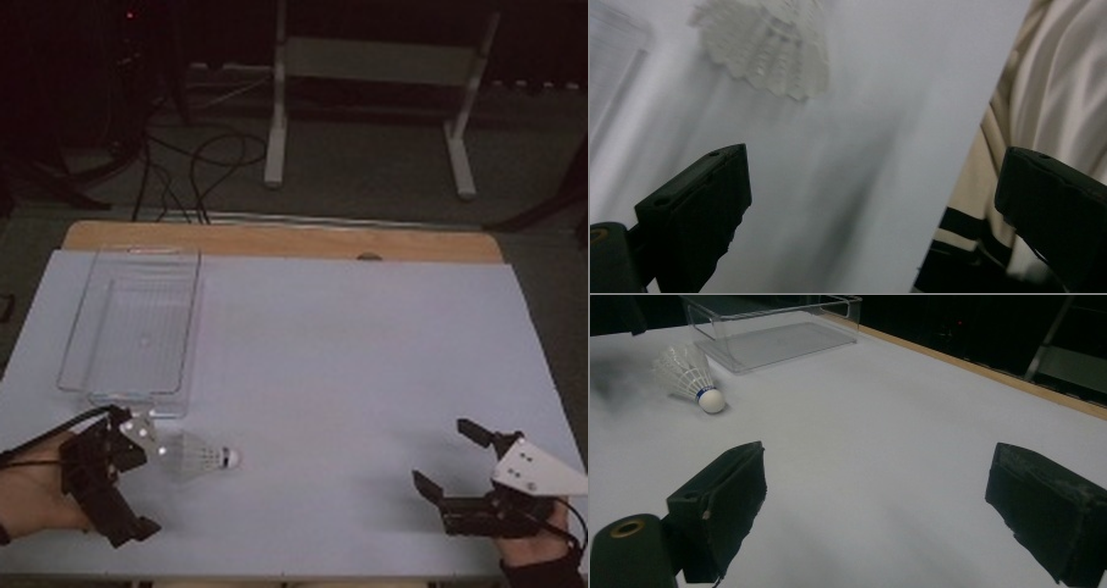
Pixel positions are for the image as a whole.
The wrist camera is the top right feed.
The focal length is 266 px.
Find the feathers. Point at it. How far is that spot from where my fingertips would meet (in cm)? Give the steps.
Where the fingertips would meet: at (870, 163), depth ≈ 11.4 cm
Feathers: at (767, 42), depth ≈ 15.2 cm
Ahead = object depth - fingertip depth = 15.2 - 11.4 = 3.8 cm
Right of the fingertips ≈ -5.6 cm
Down from the fingertips ≈ -6.8 cm
Total distance = √(ahead² + right² + down²) = √(3.8² + (-5.6)² + (-6.8)²) = 9.6 cm
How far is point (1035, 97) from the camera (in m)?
0.206
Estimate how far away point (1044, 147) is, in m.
0.202
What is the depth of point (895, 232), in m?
0.163
